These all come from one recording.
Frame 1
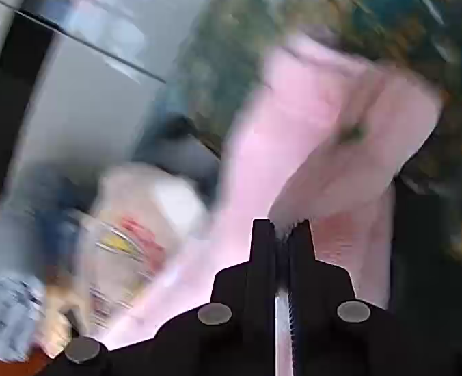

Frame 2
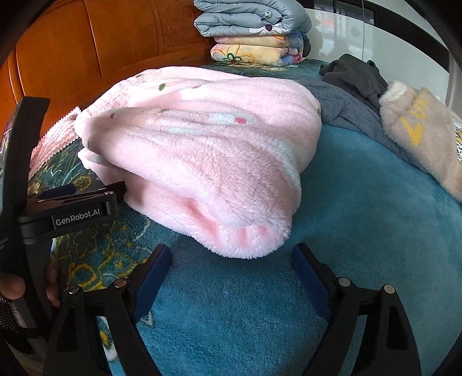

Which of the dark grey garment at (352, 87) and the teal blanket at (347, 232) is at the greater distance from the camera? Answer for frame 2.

The dark grey garment is deeper.

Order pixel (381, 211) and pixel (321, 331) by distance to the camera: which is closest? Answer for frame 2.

Pixel (321, 331) is in front.

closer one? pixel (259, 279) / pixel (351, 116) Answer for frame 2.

Pixel (259, 279) is nearer the lens.

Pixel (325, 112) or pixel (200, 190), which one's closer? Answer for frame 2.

Pixel (200, 190) is in front.

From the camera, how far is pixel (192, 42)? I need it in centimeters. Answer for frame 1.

About 141.7 cm from the camera.

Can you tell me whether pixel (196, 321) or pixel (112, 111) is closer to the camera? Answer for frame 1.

That would be pixel (196, 321).

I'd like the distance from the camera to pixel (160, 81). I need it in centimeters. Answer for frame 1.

199.2 cm, roughly.

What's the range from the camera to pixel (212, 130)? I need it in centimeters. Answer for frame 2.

The camera is 9.9 cm from pixel (212, 130).

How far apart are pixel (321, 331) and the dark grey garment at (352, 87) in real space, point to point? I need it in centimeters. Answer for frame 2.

Roughly 39.4 cm in a straight line.

